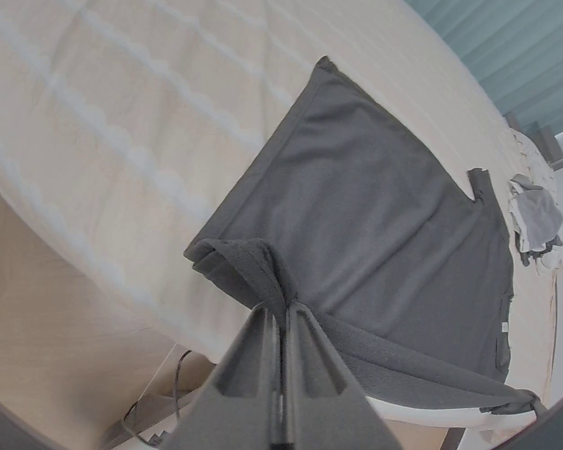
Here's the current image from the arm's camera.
Input: Distance of point x=330, y=227 from the lens, in mm?
Output: About 207 millimetres
Input: Distance of point x=357, y=15 from the lens, in mm?
Output: About 379 millimetres
Input: Distance of point x=331, y=32 from the lens, in mm?
Output: About 304 millimetres
